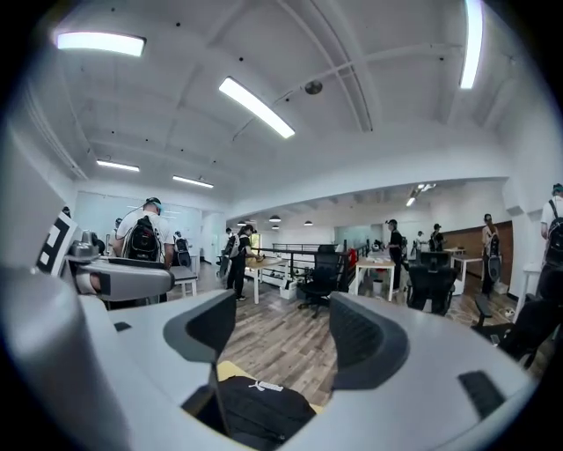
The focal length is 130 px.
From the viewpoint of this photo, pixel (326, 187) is 2.67 meters away.
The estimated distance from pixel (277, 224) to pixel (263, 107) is 4.89 meters.
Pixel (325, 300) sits 2.28 meters from the camera.
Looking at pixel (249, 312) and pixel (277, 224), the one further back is pixel (277, 224).
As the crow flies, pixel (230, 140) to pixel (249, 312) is 3.92 meters.
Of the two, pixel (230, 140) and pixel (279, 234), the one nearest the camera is pixel (230, 140).
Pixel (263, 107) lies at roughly 1.31 meters from the camera.
